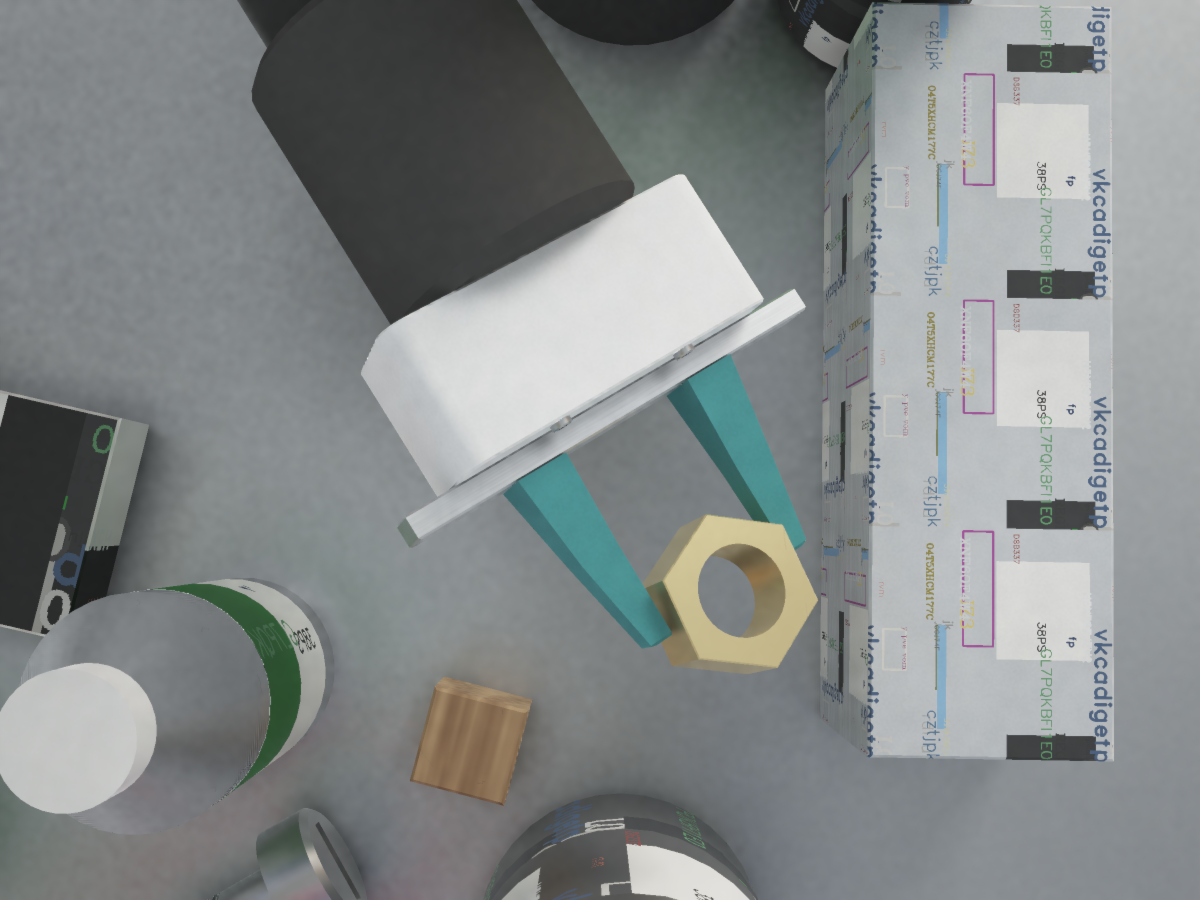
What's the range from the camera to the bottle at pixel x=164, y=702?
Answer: about 0.306 m
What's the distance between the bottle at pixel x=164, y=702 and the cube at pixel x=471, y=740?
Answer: about 0.117 m
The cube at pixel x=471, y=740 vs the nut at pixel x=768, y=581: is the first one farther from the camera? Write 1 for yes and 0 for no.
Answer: 1
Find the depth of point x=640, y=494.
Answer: about 0.436 m
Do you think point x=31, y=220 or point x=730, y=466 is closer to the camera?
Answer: point x=730, y=466
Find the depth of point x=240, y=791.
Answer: about 0.429 m
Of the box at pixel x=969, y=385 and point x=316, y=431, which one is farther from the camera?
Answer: point x=316, y=431
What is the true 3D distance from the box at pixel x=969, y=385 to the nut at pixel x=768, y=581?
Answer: about 0.091 m
